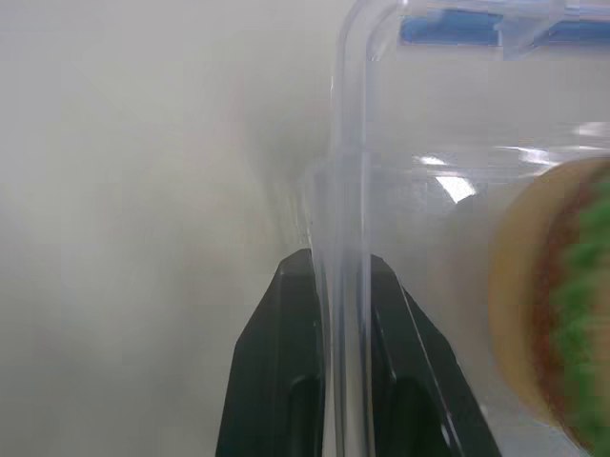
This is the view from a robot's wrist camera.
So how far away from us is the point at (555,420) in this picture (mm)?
Around 86 mm.
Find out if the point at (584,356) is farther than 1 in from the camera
Yes
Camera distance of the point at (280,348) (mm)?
I'd say 63 mm.
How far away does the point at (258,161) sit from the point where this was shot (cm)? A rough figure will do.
Depth: 13 cm.
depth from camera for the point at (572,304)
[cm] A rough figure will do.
Depth: 8 cm.
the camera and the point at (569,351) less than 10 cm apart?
Yes
